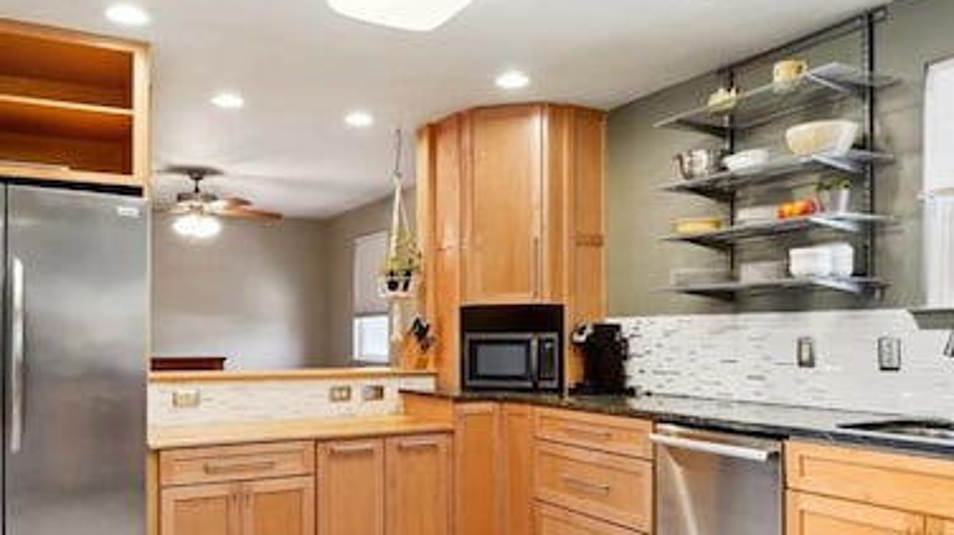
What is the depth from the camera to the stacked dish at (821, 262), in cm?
315.6
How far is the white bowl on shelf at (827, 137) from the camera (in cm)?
314.5
